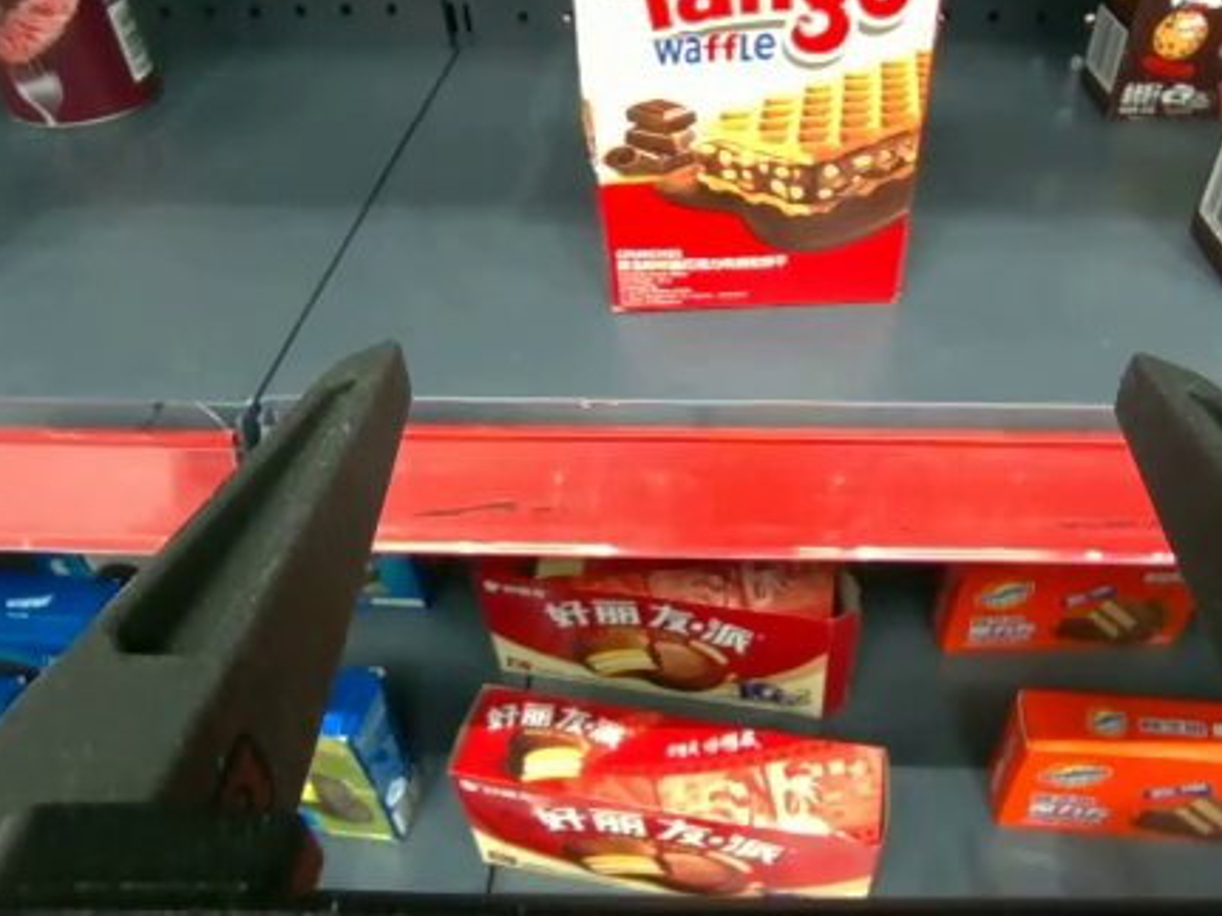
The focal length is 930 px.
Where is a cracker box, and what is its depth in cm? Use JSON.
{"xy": [616, 798], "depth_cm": 51.6}
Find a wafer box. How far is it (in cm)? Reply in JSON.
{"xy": [1121, 764], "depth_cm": 54.7}
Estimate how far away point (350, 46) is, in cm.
50.1
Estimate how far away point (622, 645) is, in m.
0.645
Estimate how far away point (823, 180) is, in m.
0.312
